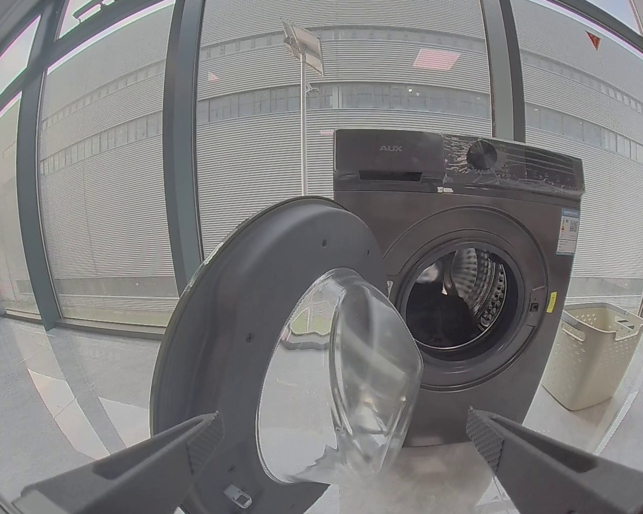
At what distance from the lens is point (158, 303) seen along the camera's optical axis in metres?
1.339

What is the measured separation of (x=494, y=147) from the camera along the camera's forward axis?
440 mm

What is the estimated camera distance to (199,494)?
144mm

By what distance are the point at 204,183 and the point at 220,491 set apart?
1.252m

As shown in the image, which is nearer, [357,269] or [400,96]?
[357,269]

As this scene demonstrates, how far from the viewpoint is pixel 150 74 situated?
1.061 m

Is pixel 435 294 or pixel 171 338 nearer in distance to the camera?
pixel 171 338

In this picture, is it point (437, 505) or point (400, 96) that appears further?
point (400, 96)

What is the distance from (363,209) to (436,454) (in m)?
0.710

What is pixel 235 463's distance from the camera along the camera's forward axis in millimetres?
175

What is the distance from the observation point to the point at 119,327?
4.513 feet

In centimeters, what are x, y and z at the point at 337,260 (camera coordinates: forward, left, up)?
(29.9, -1.8, -0.4)

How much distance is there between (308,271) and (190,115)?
123.8 centimetres

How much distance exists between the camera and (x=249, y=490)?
185mm

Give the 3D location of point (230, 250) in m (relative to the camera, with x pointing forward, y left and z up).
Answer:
(0.195, 0.070, 0.006)

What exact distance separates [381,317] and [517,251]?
15.47 inches

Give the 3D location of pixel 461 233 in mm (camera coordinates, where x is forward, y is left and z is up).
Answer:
(489, -284, 53)

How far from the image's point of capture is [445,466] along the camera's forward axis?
53.1 cm

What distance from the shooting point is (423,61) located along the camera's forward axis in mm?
959

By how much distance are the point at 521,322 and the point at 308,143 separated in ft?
3.363

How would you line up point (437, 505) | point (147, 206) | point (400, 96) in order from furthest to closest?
point (147, 206)
point (400, 96)
point (437, 505)

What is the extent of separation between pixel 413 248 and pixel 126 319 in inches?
68.03

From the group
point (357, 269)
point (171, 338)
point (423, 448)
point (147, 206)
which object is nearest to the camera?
point (171, 338)
